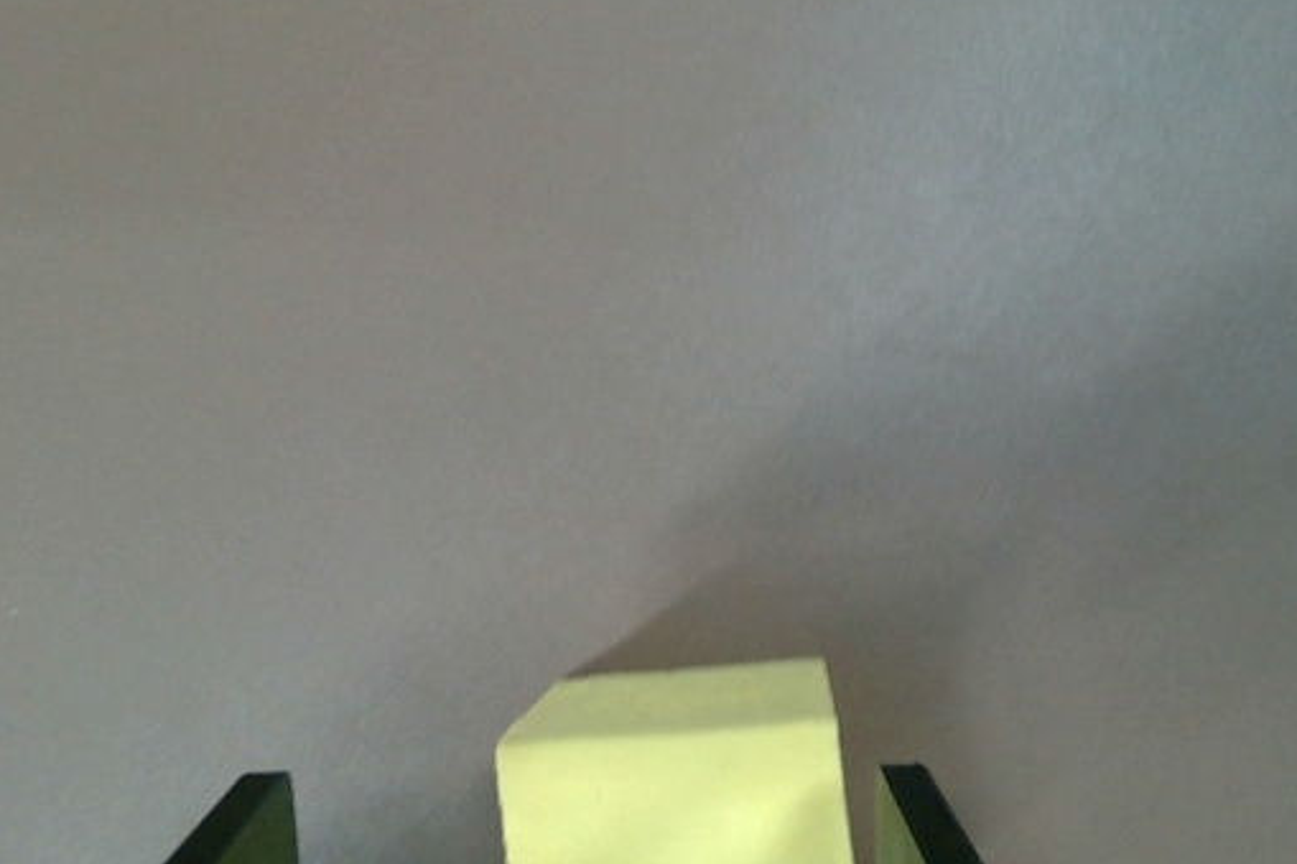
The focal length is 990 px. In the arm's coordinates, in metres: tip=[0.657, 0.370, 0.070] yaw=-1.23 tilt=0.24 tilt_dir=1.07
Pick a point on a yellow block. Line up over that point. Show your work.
Yellow block: pixel (676, 849)
Going straight down, the gripper lands at: (610, 753)
Error right in the picture ~ 0.012 m
Error up in the picture ~ -0.017 m
Picture right, in the arm's axes = (cos(yaw), sin(yaw)) = (cos(-1.23), sin(-1.23)) = (0.334, -0.942)
Picture up, in the arm's axes = (-sin(yaw), cos(yaw)) = (0.942, 0.334)
Move = error right * picture right + error up * picture up = 0.012 * (0.334, -0.942) + (-0.017) * (0.942, 0.334) = (-0.012, -0.017) m
Goal = tip + move = (0.657, 0.370) + (-0.012, -0.017) = (0.645, 0.353) m
Distance to move = sqrt((-0.012)**2 + (-0.017)**2) = 0.021 m
Lined up before moving (within 0.02 m)? 0.021 >= 0.02, so no
